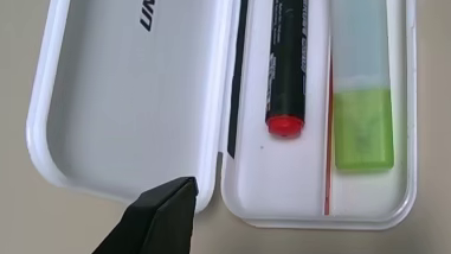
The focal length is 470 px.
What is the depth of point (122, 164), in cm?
17.8
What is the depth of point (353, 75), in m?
0.206
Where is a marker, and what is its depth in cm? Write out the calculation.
Pixel: (287, 76)
Edges: (272, 22), (305, 24)
Span in the image = √((305 − 272)² + (24 − 22)²) = 33 px
Actual span ≈ 1.6 cm
Depth = focal length × actual span ÷ span in the image = 470 × 1.6 ÷ 33 = 22.8 cm
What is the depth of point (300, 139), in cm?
22.0
